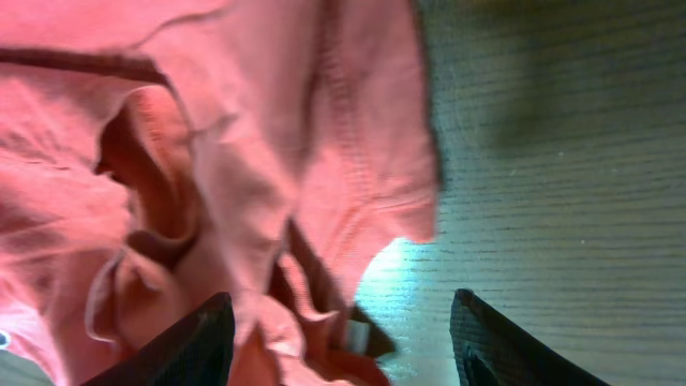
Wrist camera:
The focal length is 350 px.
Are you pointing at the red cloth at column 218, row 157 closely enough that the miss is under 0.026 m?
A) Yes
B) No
B) No
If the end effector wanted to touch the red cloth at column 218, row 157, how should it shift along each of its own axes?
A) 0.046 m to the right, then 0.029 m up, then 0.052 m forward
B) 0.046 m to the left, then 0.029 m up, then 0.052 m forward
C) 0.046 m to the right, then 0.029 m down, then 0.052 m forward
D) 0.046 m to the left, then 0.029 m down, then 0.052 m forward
B) 0.046 m to the left, then 0.029 m up, then 0.052 m forward
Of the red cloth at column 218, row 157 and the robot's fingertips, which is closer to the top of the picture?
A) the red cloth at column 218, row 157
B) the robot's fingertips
A) the red cloth at column 218, row 157
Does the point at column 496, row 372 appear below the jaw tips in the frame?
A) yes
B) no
A) yes
